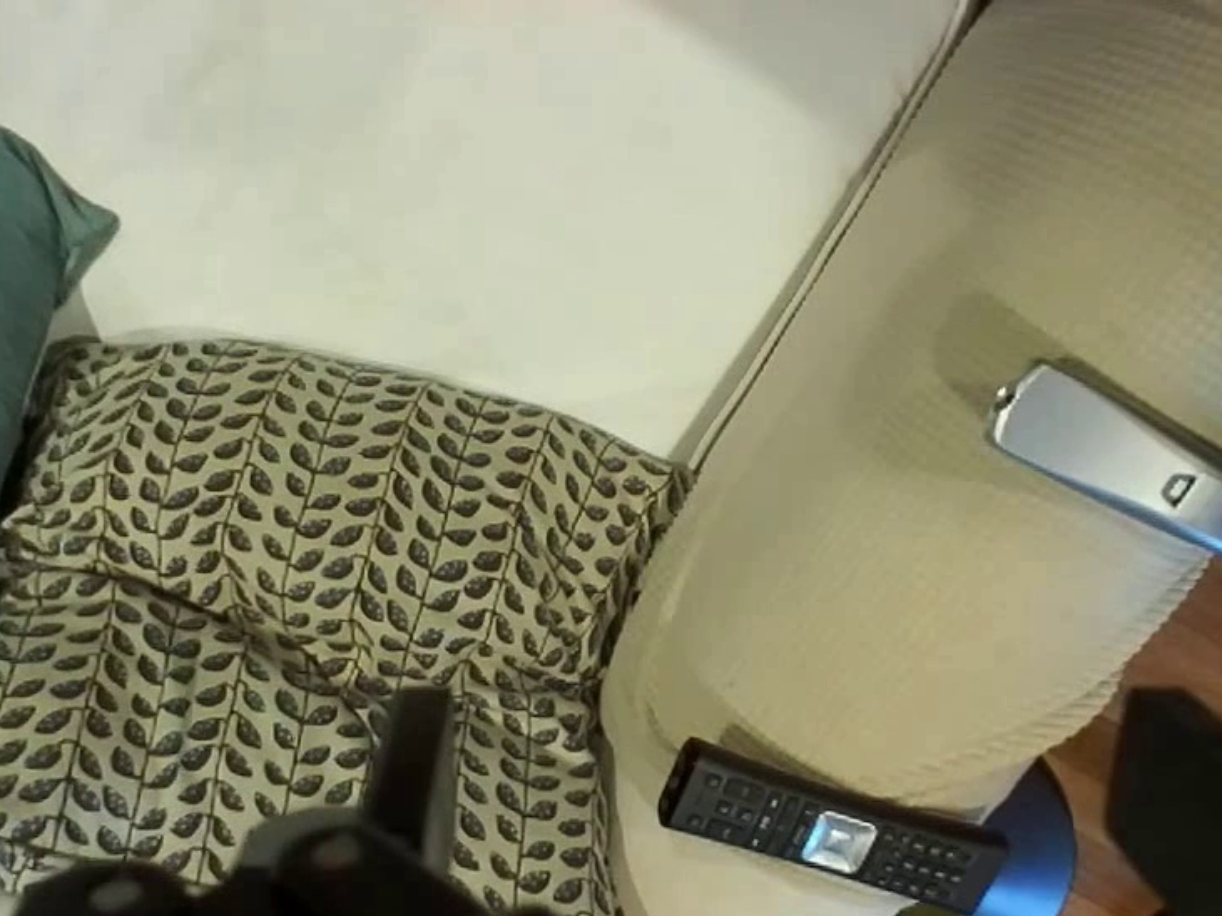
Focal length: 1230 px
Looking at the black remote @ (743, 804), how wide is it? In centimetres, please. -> Probably around 4.5 cm.
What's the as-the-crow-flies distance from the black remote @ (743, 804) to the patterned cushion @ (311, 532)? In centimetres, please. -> I get 30.0 cm.
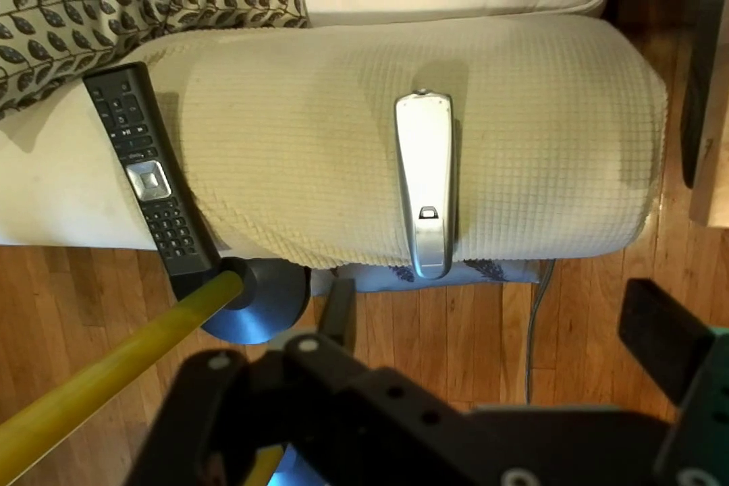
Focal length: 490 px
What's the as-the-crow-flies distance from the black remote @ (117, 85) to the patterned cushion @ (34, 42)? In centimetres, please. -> I get 10.4 cm.
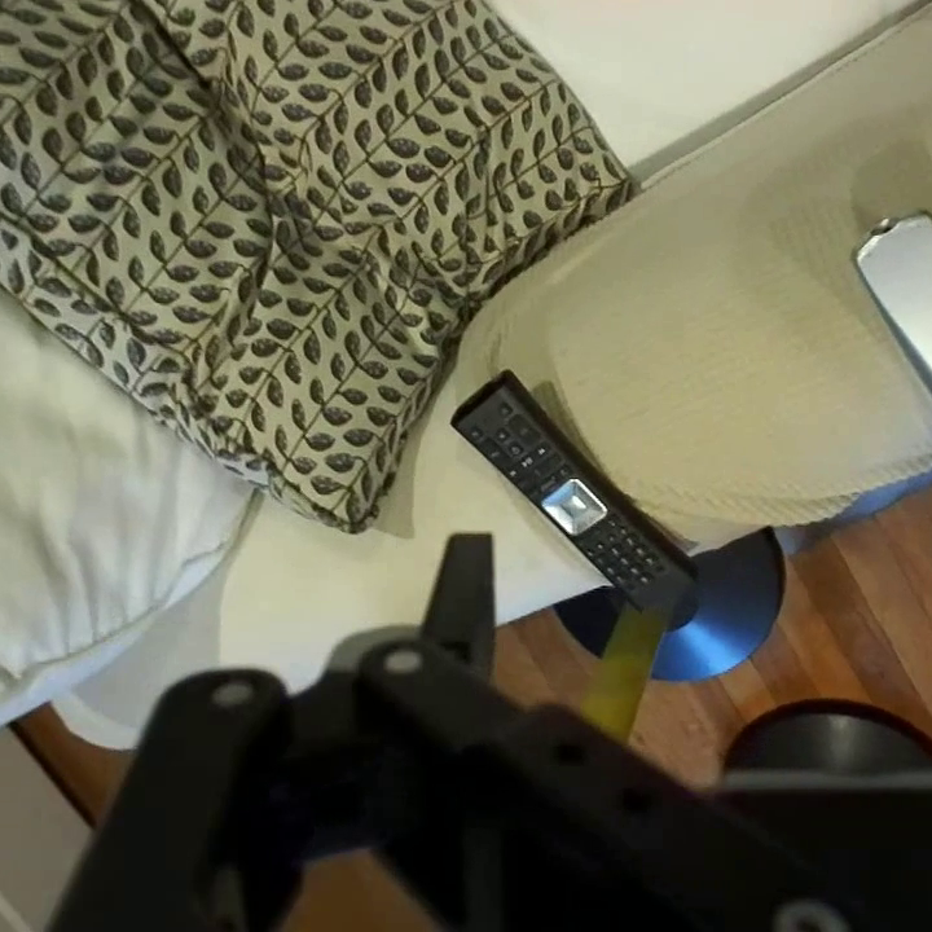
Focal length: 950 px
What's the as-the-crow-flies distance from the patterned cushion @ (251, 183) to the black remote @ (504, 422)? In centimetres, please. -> I get 24.8 cm.
